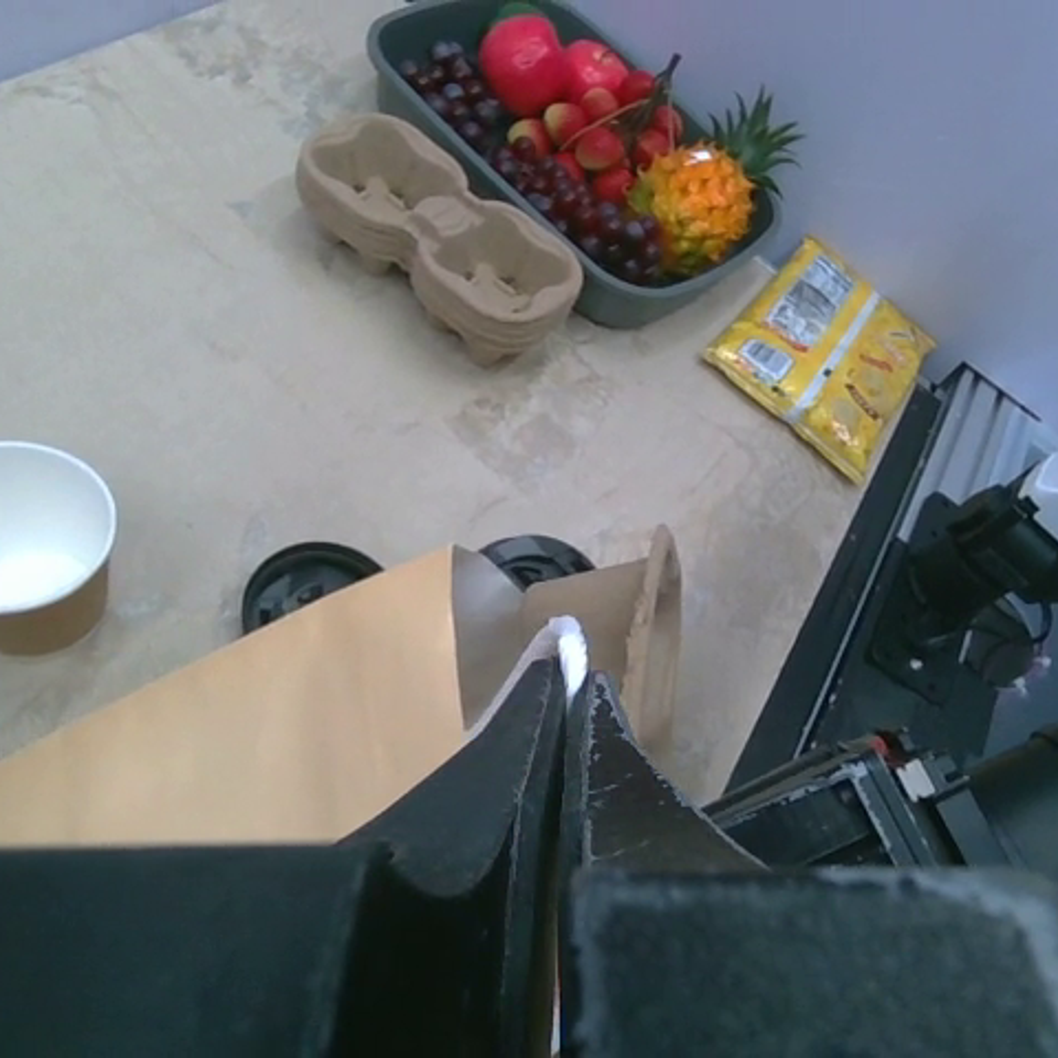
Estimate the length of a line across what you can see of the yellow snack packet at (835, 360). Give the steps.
True size ≈ 16.4 cm
Opposite edges: (756, 295), (896, 410)
Size in the image = sqrt((896 - 756)^2 + (410 - 295)^2) = 181 px
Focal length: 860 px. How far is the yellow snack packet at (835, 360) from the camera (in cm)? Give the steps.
Distance from the camera = focal length * true size / size in the image = 860 * 16.4 / 181 = 77.9 cm
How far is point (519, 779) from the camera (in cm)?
9.1
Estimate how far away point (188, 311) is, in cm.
57.5
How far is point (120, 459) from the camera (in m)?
0.508
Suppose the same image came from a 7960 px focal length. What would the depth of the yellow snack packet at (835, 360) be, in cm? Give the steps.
Distance from the camera = focal length * true size / size in the image = 7960 * 16.4 / 181 = 721.2 cm
